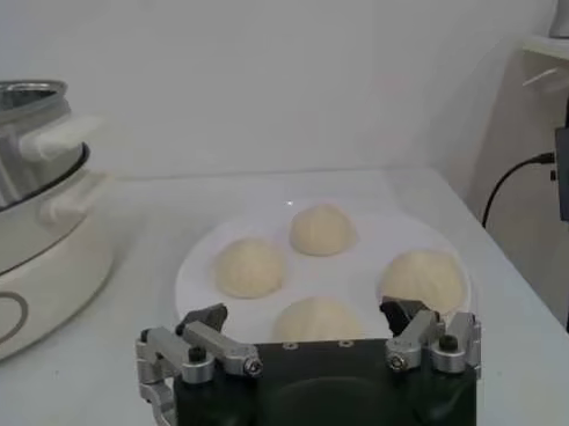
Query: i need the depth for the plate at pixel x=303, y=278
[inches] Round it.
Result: It's 17 inches away.
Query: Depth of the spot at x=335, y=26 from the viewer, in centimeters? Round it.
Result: 61 centimeters or so.
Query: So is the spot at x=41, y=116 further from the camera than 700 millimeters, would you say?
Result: no
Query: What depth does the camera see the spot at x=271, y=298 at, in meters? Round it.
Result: 0.41 meters from the camera.
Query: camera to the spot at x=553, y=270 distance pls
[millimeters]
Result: The camera is 711 millimeters from the spot at x=553, y=270.
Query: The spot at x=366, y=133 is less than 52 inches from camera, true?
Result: yes
